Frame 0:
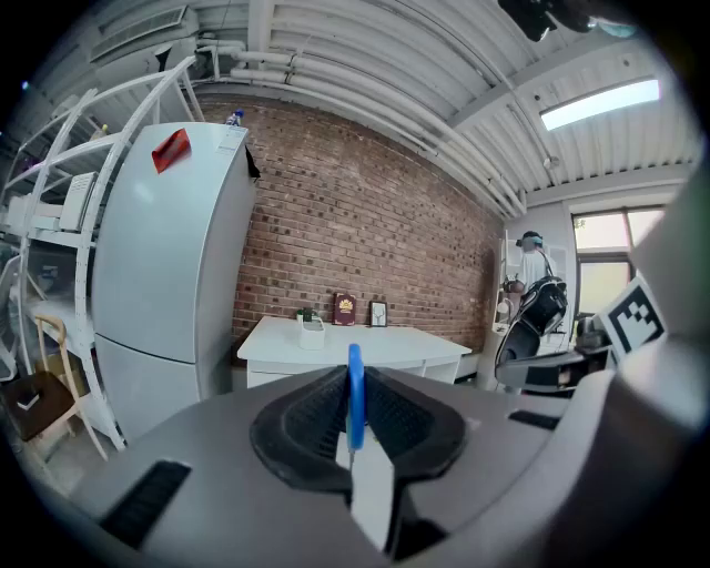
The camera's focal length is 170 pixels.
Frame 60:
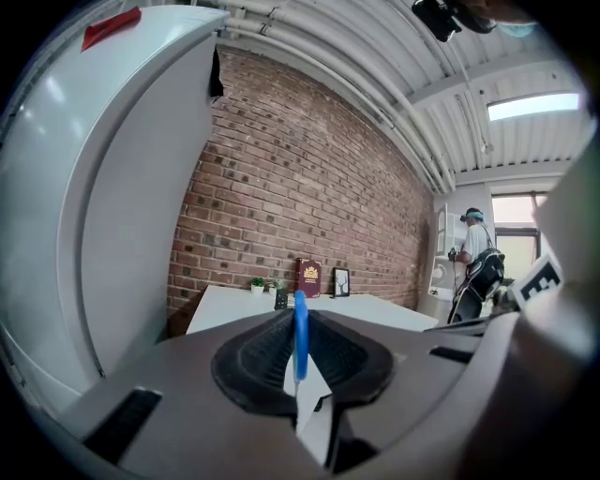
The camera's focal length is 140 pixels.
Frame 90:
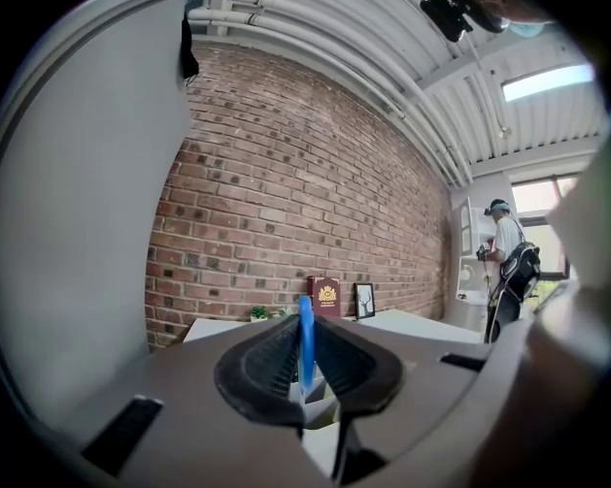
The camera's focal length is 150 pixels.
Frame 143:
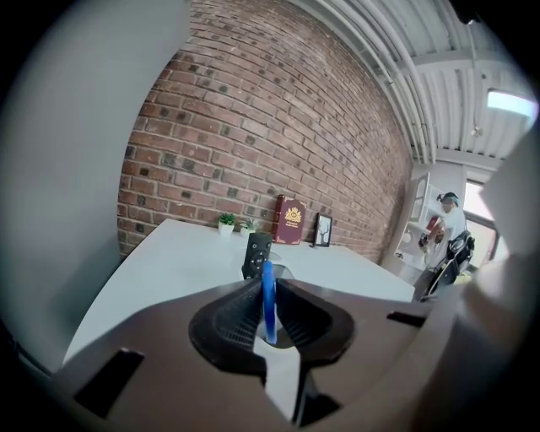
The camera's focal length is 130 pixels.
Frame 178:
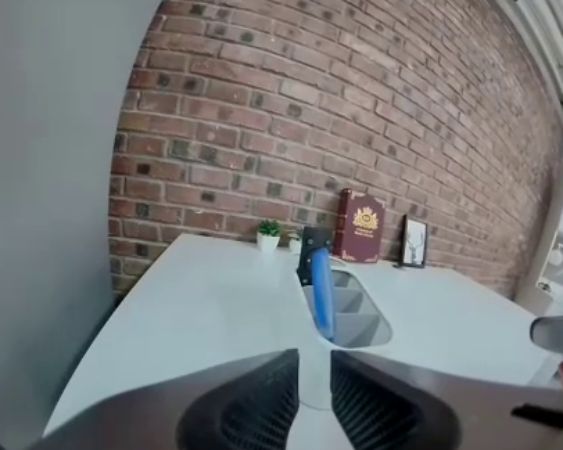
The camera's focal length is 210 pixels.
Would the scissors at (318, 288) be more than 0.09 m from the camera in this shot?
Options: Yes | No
Yes

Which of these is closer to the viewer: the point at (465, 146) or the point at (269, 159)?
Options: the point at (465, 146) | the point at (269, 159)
the point at (269, 159)

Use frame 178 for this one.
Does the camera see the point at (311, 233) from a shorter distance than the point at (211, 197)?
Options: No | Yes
Yes

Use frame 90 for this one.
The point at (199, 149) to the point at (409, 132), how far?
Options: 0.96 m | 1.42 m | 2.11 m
2.11 m

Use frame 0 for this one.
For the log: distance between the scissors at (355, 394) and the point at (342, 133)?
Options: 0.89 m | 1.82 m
1.82 m

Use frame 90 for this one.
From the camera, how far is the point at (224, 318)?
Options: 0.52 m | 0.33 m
0.52 m

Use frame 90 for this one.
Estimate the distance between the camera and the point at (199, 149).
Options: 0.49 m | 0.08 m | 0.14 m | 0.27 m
0.49 m

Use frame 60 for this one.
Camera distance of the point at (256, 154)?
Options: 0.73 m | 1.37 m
0.73 m

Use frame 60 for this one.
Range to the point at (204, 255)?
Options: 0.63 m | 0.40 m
0.63 m

